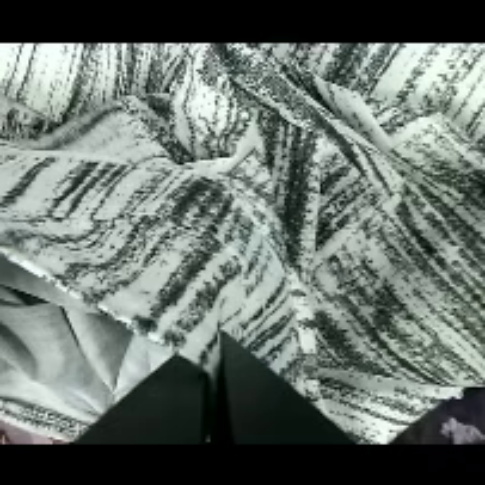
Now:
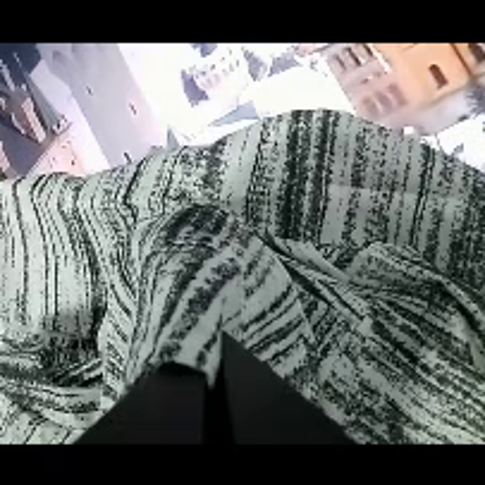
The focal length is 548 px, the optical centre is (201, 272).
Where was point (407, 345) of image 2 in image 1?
[426, 234]
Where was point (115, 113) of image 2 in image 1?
out of view
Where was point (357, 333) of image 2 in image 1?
[381, 210]
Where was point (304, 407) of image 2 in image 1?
on the gripper
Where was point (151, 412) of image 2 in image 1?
on the gripper
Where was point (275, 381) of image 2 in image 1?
on the gripper
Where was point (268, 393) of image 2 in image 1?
on the gripper
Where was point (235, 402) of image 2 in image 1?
on the gripper
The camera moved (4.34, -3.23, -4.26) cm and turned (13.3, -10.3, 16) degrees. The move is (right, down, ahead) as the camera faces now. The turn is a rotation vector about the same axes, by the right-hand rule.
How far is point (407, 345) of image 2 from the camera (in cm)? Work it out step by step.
In image 1: (426, 234)
Lens distortion: small
Corrected for the turn = (426, 234) rotated by (-13.3, 10.3, -16) degrees = (547, 282)
Disparity in x = 547 - 407 = 140 px
Pixels from centre = 547 - 201 = 346 px
Depth = (focal length * move right - pixels from centre * move ahead) / disparity = (548 * 4.34 - 346 * (-4.26)) / 140 = (2378.32 - (-1473.96)) / 140 = 3852.28 / 140 = 27.5 cm
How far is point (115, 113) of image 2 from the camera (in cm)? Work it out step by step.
In image 1: out of view, so can't triangulate
Depth ≈ 35.0 cm
